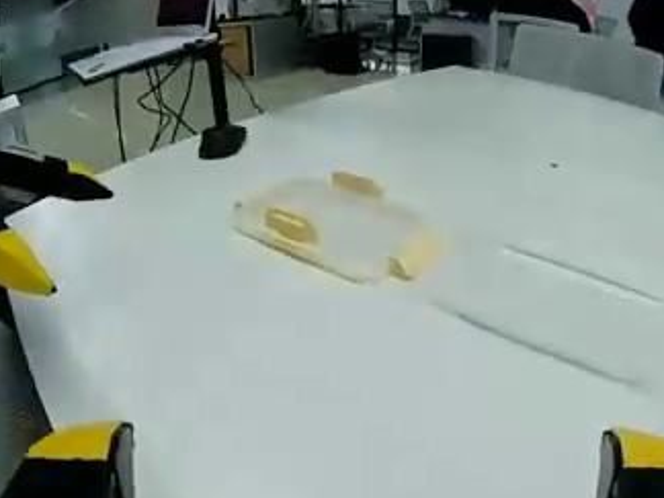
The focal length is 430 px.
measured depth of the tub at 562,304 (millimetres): 292
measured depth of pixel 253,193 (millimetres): 472
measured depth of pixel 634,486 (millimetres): 63
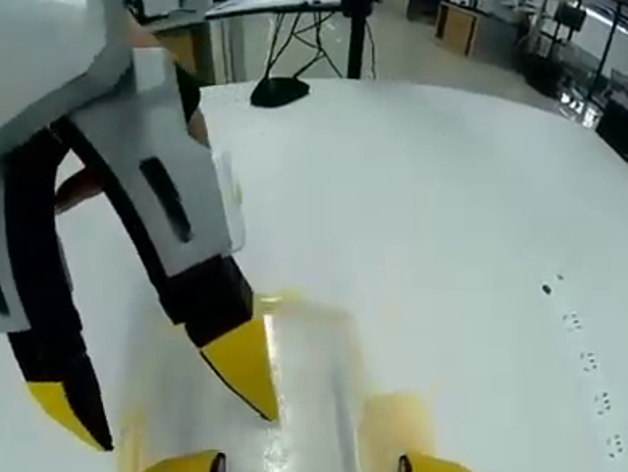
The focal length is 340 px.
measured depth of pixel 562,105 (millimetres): 3333
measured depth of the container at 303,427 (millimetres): 190
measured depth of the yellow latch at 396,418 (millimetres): 195
